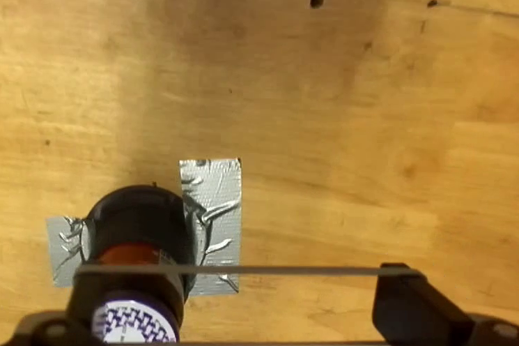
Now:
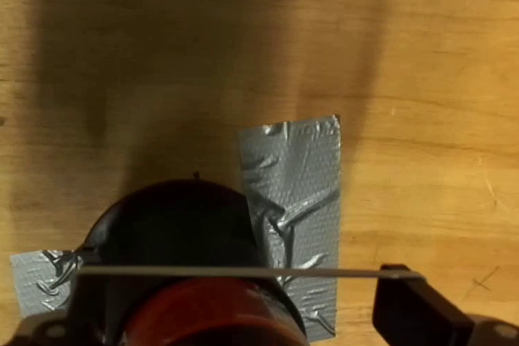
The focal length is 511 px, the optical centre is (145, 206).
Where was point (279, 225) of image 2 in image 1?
[202, 219]
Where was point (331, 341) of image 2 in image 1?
[236, 295]
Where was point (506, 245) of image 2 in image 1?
[351, 250]
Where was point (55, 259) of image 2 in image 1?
[70, 221]
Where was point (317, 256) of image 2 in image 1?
[226, 240]
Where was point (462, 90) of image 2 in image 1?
[317, 152]
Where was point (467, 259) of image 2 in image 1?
[326, 255]
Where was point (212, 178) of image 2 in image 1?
[164, 187]
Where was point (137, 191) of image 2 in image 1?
[120, 189]
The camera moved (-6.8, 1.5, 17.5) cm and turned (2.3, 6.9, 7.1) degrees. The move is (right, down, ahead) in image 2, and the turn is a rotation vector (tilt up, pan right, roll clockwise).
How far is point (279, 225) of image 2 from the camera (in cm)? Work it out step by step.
Match in image 1: (202, 219)
Lens distortion: small
Without the rotation = (202, 219) rotated by (-2.3, -6.9, -7.1) degrees = (143, 236)
Disparity in x = 143 - 279 = -136 px
Pixels from centre = 143 - 145 = -2 px
Depth = (focal length * move right - pixels from centre * move ahead) / disparity = (511 * (-6.8) - (-2) * 17.5) / (-136) = (-3474.8 - (-35)) / (-136) = -3439.8 / (-136) = 25.3 cm
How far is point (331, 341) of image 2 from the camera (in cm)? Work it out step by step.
Match in image 1: (236, 295)
Lens distortion: small
Without the rotation = (236, 295) rotated by (-2.3, -6.9, -7.1) degrees = (186, 307)
Disparity in x = 186 - 331 = -145 px
Pixels from centre = 186 - 145 = 41 px
Depth = (focal length * move right - pixels from centre * move ahead) / disparity = (511 * (-6.8) - 41 * 17.5) / (-145) = (-3474.8 - 717.5) / (-145) = -4192.3 / (-145) = 28.9 cm
